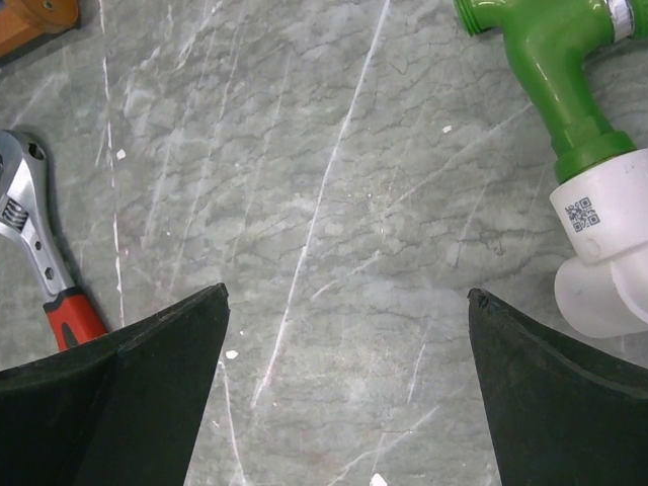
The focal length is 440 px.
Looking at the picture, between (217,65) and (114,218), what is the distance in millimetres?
119

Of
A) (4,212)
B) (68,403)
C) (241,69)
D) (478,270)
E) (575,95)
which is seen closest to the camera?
(68,403)

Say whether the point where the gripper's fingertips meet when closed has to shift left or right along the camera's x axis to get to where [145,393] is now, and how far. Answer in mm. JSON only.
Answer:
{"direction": "left", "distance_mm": 46}

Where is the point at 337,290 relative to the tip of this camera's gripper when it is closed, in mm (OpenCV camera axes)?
(0, 6, 79)

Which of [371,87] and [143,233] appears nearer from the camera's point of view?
[371,87]

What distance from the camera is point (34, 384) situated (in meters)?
0.072

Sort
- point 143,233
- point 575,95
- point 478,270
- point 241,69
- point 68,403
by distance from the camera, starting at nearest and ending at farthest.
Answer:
point 68,403
point 575,95
point 478,270
point 241,69
point 143,233

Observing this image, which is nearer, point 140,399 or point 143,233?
point 140,399

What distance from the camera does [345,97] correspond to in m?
0.219

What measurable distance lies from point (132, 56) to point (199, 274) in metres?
0.140

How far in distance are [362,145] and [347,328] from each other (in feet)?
0.307

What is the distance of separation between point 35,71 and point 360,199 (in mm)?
251

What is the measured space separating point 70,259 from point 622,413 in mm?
332

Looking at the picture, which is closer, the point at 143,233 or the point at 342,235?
the point at 342,235

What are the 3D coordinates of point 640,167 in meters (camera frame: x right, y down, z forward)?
(0.102, -0.024, 0.132)

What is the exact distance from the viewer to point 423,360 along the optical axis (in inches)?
8.35

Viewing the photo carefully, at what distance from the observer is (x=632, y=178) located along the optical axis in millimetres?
132

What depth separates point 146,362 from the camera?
9.9 centimetres

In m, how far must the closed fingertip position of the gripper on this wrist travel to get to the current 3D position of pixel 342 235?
0.079

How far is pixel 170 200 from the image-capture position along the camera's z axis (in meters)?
0.271

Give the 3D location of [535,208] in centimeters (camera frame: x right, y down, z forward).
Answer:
(9.3, -1.5, 18.5)

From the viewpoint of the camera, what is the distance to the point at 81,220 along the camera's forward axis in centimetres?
30.5

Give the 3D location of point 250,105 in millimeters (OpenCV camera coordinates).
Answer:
(-39, -75, 242)

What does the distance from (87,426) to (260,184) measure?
0.576 ft

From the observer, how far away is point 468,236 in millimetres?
198

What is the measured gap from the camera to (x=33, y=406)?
0.068 m

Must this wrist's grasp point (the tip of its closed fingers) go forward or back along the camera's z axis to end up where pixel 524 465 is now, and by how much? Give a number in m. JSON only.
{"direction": "back", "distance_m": 0.056}
